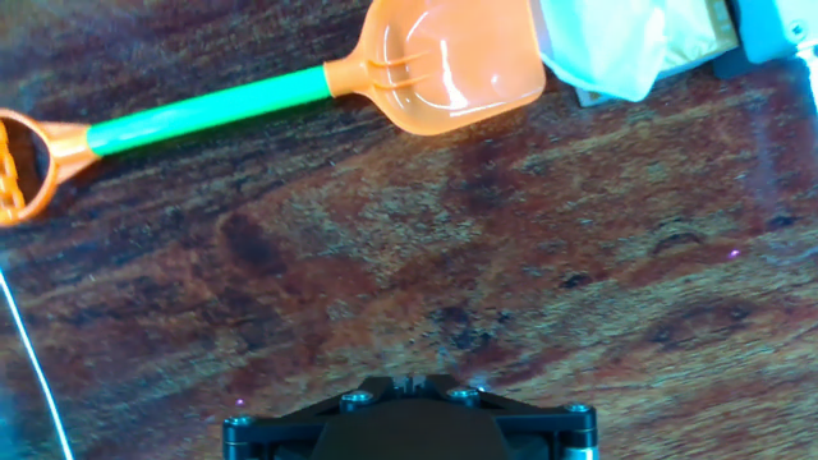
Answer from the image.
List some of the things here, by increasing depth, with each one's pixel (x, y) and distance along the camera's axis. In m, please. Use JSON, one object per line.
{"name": "light blue plastic object", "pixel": [616, 49], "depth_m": 0.350}
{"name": "orange toy shovel", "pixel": [432, 67], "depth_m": 0.389}

